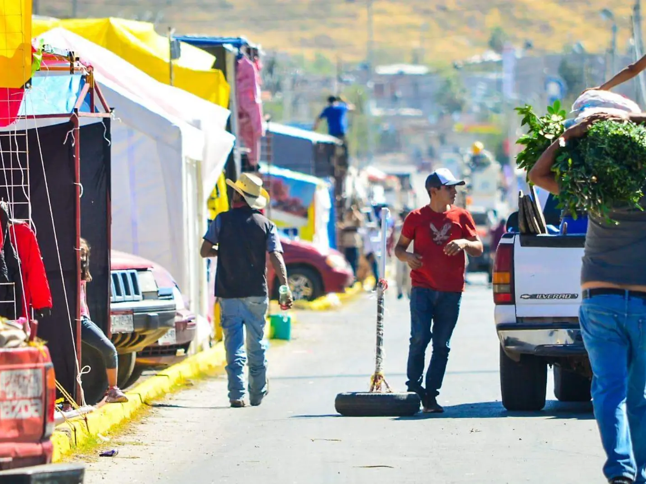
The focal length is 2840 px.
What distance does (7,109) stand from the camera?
743 inches

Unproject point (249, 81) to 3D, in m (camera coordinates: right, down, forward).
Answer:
(-1.17, -2.55, 45.11)

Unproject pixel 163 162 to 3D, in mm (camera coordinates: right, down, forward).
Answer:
(-1762, -875, 31346)

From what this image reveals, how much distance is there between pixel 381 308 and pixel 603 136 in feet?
35.3

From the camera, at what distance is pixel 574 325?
2119 cm

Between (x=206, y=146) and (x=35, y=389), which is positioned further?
(x=206, y=146)

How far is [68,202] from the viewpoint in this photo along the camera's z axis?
2075cm

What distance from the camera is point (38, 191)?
67.9 feet

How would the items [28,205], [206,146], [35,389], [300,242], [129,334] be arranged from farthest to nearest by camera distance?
[300,242], [206,146], [129,334], [28,205], [35,389]

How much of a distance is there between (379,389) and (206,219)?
1173cm

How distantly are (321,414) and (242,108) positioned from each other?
22166mm

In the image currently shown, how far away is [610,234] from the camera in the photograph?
13.9 m

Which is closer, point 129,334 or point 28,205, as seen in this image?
point 28,205

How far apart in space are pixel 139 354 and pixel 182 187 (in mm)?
4208

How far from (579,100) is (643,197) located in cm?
140

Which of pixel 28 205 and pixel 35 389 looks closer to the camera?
pixel 35 389

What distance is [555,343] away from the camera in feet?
69.6

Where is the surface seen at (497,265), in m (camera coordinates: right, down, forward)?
(1.34, 0.18, 21.71)

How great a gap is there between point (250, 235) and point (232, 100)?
61.2 ft

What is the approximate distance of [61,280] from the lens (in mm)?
20925

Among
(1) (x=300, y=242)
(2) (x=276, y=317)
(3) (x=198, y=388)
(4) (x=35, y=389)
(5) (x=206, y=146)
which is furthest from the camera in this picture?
(1) (x=300, y=242)

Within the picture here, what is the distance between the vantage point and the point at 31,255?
18847 millimetres

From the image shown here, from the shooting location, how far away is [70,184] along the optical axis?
68.0ft
